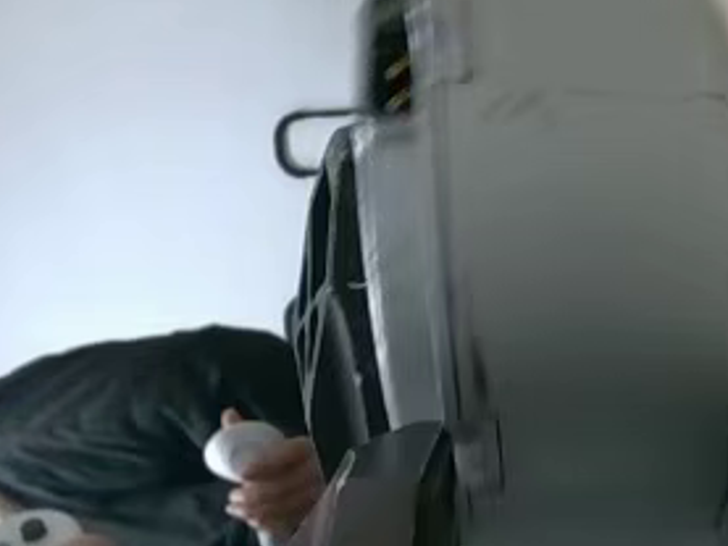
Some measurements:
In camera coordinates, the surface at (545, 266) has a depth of 8.9 centimetres.
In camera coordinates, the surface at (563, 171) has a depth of 9.0 centimetres.
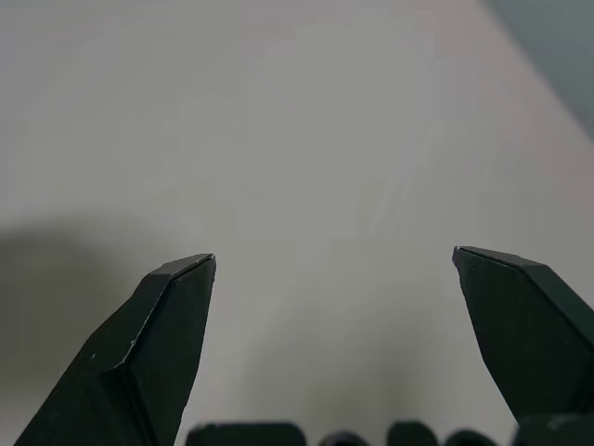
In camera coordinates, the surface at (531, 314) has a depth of 7.1 centimetres.
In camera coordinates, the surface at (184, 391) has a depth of 7.6 centimetres.
